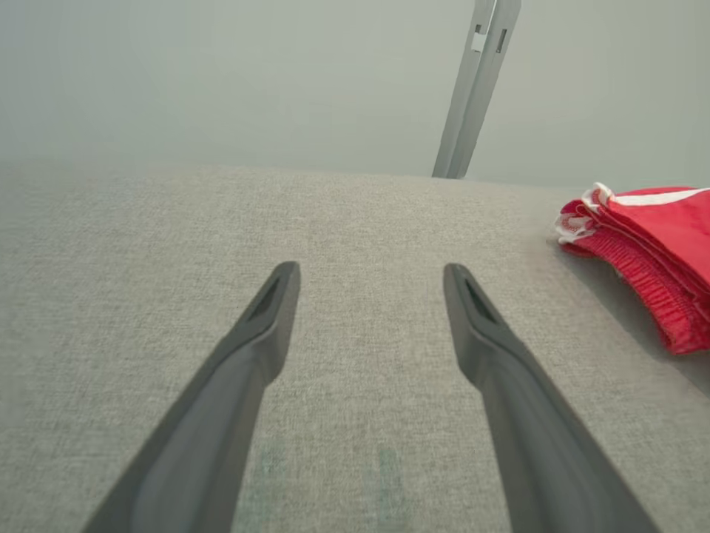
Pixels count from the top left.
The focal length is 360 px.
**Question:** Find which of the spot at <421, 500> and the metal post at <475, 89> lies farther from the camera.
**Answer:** the metal post at <475, 89>

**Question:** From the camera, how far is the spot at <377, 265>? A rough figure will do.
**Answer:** 10 inches

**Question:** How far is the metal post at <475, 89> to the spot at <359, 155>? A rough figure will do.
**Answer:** 9 inches

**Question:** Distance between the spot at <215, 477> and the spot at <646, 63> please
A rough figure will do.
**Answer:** 34 inches

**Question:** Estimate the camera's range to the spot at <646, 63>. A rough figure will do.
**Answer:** 24 inches

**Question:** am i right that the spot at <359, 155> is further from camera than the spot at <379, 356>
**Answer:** yes

